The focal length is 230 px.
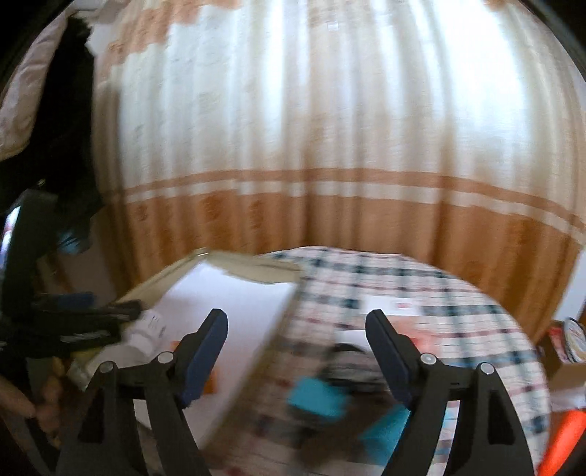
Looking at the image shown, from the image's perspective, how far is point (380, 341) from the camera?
9.0 cm

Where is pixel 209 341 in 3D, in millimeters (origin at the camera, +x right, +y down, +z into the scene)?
(-37, 38, 87)

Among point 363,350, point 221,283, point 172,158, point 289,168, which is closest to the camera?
point 363,350

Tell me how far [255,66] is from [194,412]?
70.8 centimetres

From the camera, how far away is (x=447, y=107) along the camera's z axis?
13.97 inches

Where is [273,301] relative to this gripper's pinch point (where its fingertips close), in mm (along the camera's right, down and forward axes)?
(-33, 34, 185)

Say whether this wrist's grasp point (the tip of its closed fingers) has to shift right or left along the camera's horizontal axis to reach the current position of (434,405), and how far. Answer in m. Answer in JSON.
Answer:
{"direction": "right", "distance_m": 0.041}

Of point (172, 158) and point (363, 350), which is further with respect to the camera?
point (172, 158)

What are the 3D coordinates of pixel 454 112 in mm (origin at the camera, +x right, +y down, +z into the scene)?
(363, -318, 341)

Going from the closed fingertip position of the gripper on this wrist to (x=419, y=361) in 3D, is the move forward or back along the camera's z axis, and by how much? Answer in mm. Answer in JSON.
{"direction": "back", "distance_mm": 62}

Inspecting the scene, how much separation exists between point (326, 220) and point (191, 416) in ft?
1.60

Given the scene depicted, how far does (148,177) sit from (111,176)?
27.6 centimetres

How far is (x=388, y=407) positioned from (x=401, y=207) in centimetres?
41.5

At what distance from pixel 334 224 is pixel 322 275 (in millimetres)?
181

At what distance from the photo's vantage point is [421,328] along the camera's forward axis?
0.758 ft

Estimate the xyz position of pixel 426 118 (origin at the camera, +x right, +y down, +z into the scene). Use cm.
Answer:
(26.4, -27.2, 33.9)

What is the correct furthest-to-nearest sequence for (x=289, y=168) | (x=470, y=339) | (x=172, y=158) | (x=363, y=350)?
(x=172, y=158) > (x=289, y=168) > (x=470, y=339) > (x=363, y=350)

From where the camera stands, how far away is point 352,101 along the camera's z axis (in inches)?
15.96

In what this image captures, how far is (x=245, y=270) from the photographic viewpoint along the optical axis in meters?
0.37

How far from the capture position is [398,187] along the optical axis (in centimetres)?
44.6

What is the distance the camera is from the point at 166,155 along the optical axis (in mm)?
627

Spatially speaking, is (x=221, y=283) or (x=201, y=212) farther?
(x=201, y=212)

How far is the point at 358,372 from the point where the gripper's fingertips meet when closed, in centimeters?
8.3

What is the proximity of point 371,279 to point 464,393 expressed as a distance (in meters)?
0.33

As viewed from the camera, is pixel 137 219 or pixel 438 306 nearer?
pixel 438 306

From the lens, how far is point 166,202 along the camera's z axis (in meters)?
0.69

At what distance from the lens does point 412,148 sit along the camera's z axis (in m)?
0.39
